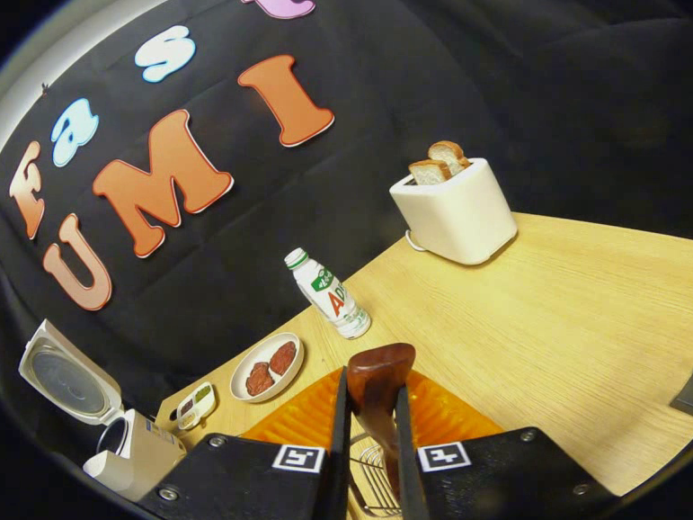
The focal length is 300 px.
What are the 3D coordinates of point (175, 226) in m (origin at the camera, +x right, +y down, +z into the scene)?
(-0.458, -0.093, 0.673)

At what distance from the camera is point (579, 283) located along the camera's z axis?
0.892 feet

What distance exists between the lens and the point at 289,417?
0.10 meters

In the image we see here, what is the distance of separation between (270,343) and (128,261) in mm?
501

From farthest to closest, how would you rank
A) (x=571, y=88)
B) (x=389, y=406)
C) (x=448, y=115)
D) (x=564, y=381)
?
(x=448, y=115)
(x=571, y=88)
(x=564, y=381)
(x=389, y=406)

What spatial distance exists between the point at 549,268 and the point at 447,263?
21.0 centimetres

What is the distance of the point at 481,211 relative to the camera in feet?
1.27

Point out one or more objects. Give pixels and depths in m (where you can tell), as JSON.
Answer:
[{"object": "chopstick holder", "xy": [372, 474]}, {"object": "wooden spoon", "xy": [378, 384], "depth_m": 0.109}, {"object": "bench", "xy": [581, 335], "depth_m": 0.220}, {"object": "small dish", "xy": [194, 405], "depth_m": 0.572}]

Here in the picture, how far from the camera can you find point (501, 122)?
71.9cm

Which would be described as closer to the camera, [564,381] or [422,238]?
[564,381]

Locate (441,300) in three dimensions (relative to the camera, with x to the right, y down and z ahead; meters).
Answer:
(0.149, 0.075, 0.438)

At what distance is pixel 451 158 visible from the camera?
1.317 ft

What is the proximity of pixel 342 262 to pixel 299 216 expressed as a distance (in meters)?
0.18

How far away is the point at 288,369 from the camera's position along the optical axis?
0.50 meters

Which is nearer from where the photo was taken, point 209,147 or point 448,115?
point 209,147

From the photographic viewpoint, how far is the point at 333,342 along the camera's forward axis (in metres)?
0.52

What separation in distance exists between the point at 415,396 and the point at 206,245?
72.7 centimetres

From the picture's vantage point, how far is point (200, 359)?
0.79 metres
